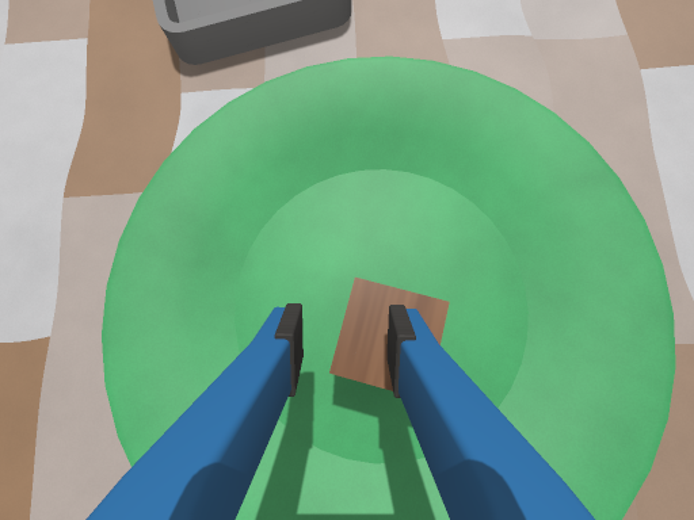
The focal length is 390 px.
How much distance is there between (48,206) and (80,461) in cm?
12.7

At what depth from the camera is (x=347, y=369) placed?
5.50 inches

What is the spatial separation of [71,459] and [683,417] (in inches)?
10.80

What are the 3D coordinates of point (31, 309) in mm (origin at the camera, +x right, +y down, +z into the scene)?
(-155, 24, 189)

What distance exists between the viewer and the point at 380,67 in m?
0.19

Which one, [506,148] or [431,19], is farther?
[431,19]

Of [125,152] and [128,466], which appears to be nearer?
[128,466]

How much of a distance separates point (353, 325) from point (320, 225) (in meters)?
0.07

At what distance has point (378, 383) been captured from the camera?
0.454ft

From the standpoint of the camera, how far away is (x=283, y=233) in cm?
19.0

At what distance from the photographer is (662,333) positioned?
0.16 metres

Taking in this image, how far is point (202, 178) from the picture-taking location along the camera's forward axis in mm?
183

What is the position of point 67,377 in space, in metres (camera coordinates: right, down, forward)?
(-0.132, 0.055, 0.182)

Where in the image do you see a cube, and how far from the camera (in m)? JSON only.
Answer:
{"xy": [372, 329], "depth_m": 0.142}

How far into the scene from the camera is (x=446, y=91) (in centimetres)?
18.7

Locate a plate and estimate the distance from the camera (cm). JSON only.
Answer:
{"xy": [411, 220], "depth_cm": 18.9}

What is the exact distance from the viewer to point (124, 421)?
0.15 metres

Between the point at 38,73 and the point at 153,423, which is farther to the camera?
the point at 38,73

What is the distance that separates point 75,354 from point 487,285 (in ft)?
0.65
